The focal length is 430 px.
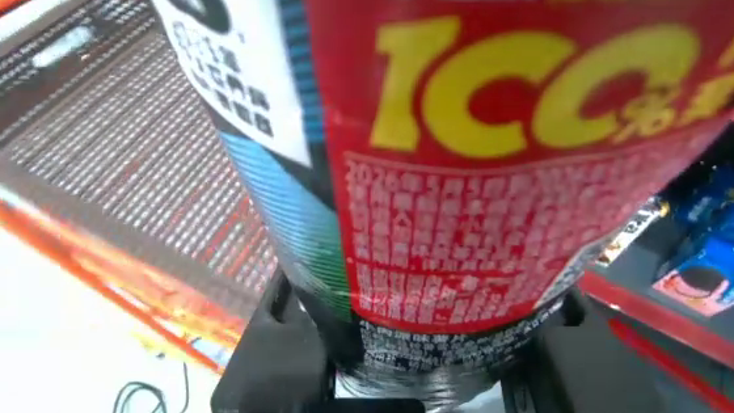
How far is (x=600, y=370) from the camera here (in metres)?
0.07

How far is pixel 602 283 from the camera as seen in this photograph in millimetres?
723

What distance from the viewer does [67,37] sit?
1.751 feet

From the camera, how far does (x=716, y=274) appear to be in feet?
2.16

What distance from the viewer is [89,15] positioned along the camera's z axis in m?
0.55

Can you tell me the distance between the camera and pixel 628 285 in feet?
2.38

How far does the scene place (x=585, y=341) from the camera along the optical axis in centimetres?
7.5
